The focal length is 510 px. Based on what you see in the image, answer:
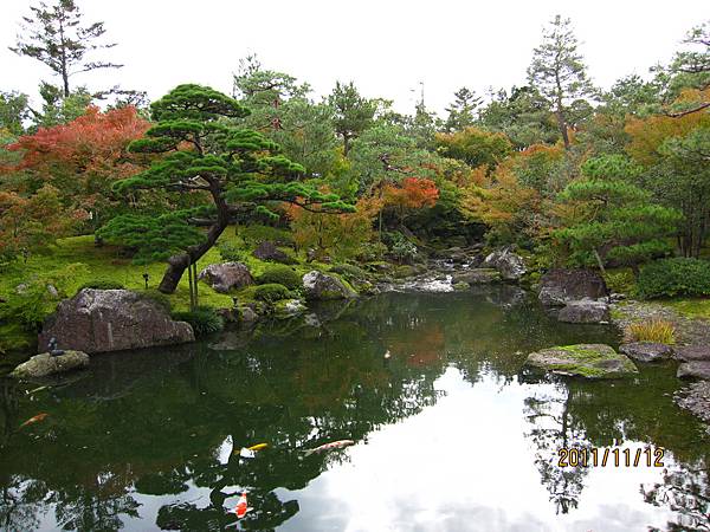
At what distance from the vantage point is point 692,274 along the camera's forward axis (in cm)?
1343

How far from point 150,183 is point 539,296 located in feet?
42.1

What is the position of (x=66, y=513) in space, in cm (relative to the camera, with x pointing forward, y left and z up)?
(518, 293, -252)

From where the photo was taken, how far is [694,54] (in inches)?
454

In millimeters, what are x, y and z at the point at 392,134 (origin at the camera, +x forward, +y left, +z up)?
(23547, -1726, 6108)

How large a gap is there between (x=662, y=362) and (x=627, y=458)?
416cm

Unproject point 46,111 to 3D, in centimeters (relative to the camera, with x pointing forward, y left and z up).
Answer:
(2381, 1443, 723)

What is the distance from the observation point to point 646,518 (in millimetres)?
4770

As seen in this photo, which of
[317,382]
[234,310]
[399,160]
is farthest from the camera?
[399,160]

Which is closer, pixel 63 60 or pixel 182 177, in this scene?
pixel 182 177

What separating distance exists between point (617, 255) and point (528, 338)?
16.4 ft

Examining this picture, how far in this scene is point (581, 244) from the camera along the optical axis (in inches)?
651

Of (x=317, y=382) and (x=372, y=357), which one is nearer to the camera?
(x=317, y=382)

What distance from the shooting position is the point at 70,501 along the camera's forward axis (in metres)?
5.40

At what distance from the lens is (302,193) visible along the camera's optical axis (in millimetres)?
11977

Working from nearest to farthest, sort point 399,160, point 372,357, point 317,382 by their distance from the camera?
1. point 317,382
2. point 372,357
3. point 399,160

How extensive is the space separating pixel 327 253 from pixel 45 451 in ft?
47.6

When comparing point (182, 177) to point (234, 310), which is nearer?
point (182, 177)

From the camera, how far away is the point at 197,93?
1145 cm

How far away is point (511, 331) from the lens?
13016 mm

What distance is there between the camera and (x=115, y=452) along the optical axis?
6598 millimetres

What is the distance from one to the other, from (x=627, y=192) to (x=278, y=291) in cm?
1064

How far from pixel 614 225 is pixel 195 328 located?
11653 millimetres
